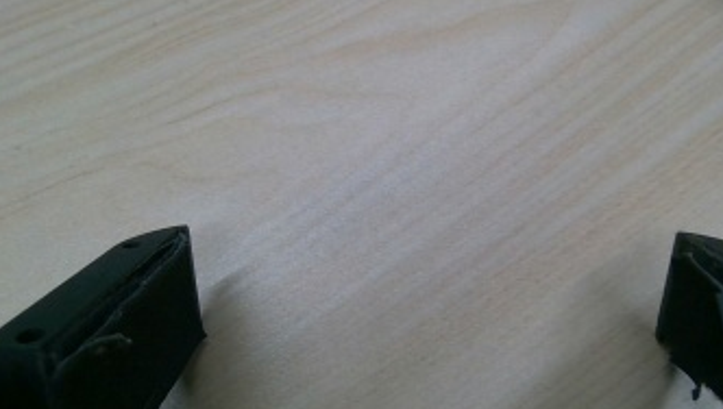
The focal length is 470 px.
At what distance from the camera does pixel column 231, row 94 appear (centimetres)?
Roughly 12.9 cm.

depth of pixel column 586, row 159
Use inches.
Approximately 4.5 in.

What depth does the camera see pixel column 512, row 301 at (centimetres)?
It's roughly 10.1 cm from the lens.

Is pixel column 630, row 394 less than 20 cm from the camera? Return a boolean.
True

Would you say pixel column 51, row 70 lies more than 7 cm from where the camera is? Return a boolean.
True

